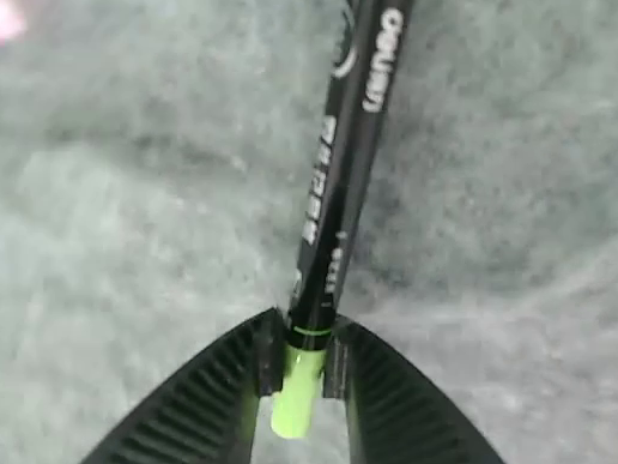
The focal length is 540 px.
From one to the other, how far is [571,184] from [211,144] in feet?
0.256

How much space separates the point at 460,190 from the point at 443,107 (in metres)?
0.020

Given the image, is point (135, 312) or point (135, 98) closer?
point (135, 98)

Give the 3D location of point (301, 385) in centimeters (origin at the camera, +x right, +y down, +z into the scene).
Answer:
(-0.2, 3.6, 12.8)

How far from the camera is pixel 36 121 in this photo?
0.118 m

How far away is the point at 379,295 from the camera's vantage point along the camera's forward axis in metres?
0.139

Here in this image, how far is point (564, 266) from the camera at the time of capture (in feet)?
0.423

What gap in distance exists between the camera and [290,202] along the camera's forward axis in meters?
0.124

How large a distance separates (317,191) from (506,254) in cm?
5.3

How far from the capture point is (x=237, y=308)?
0.145 metres

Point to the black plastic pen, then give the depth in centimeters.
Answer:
[335,197], 10.3 centimeters

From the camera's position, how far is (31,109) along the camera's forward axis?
0.382 ft

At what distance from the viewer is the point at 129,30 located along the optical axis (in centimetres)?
10.5

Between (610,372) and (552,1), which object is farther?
(610,372)

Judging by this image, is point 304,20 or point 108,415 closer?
point 304,20

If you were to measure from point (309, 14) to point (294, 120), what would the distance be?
0.069 feet

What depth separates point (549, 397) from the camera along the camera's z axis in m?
0.156

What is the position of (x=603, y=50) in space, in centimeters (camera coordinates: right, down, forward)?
(5.4, -3.4, 10.0)
